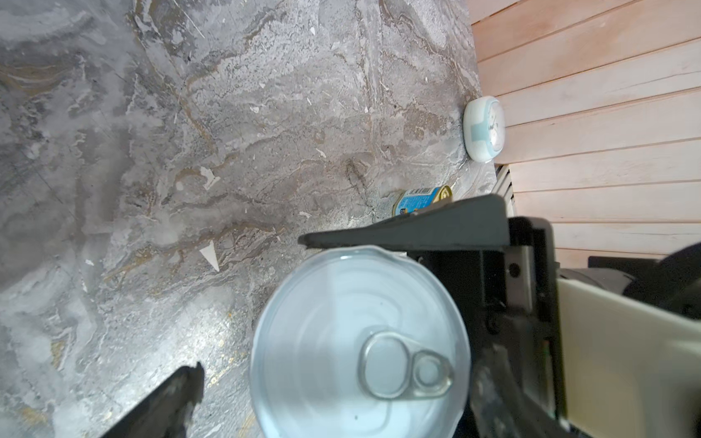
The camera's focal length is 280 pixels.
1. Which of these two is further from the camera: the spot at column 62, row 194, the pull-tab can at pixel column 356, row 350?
The spot at column 62, row 194.
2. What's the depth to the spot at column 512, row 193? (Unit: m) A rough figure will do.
0.68 metres.
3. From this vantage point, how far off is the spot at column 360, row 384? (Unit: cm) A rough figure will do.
10 centimetres.
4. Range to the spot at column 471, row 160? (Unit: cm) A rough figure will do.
50 centimetres.
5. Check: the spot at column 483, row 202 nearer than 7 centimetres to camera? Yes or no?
No.
